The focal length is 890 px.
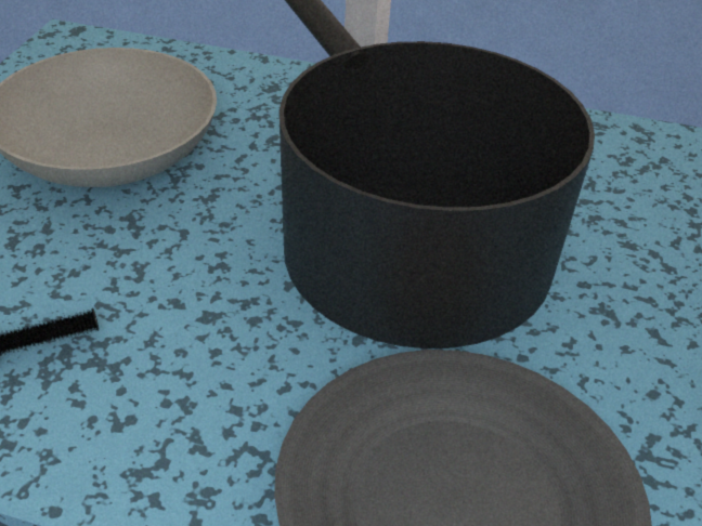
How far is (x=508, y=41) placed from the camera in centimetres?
245.4

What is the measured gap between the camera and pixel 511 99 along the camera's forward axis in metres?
0.648

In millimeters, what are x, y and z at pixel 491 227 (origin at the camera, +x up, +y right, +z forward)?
(20, 80, 512)

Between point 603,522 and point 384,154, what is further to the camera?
point 384,154

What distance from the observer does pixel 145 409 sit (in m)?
0.526

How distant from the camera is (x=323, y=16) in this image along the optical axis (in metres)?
0.656

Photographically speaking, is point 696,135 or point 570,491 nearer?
point 570,491

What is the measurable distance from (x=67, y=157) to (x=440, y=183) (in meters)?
0.300

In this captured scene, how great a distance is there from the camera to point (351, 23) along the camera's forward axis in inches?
82.41

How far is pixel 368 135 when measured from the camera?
0.687 m

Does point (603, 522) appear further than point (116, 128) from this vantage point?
No

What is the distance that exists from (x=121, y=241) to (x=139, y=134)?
13.6 cm

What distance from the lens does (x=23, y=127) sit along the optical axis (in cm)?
71.7

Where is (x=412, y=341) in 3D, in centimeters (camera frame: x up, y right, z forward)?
(-5.0, 3.9, 57.3)

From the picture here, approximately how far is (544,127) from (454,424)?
232 mm

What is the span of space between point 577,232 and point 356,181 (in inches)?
6.79

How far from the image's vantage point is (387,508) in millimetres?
480
